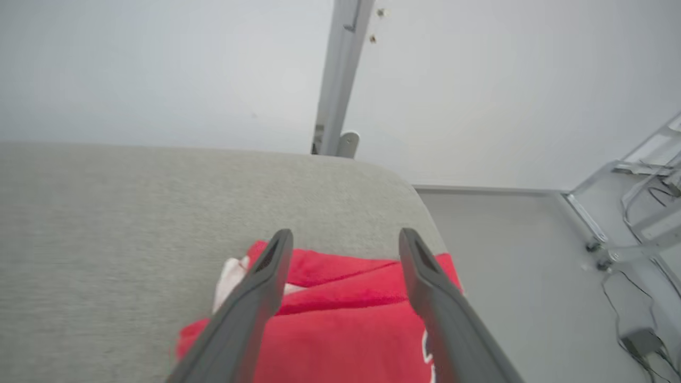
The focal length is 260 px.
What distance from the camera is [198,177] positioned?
290mm

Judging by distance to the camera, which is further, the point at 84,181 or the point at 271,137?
the point at 271,137

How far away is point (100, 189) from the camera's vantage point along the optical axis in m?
0.251

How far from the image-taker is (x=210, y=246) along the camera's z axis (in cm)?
23.8

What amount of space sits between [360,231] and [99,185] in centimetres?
27.1

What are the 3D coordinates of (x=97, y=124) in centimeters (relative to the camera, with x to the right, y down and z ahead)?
(-36.9, -9.8, 38.6)

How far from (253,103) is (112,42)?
0.190 meters

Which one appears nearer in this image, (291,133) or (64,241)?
(64,241)

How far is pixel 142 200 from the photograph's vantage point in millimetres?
253

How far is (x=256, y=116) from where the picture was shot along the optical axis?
1.484ft

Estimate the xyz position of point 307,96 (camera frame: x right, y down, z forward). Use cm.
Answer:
(-5.6, -16.0, 45.4)

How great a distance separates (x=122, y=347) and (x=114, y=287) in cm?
4.6

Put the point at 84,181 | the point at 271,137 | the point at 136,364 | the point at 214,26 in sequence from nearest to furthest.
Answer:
the point at 136,364, the point at 84,181, the point at 214,26, the point at 271,137

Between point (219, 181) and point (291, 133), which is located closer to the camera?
point (219, 181)

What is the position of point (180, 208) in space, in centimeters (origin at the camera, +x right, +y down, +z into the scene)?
(-15.8, 1.9, 25.7)

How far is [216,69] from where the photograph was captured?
380 mm

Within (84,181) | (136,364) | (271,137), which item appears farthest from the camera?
(271,137)

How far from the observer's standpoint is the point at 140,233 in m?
0.230

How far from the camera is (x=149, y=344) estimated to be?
0.178 meters

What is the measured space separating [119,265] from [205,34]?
301mm

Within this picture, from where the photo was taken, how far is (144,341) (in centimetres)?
17.8

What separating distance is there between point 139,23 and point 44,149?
183mm

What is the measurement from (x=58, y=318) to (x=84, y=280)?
1.17 inches
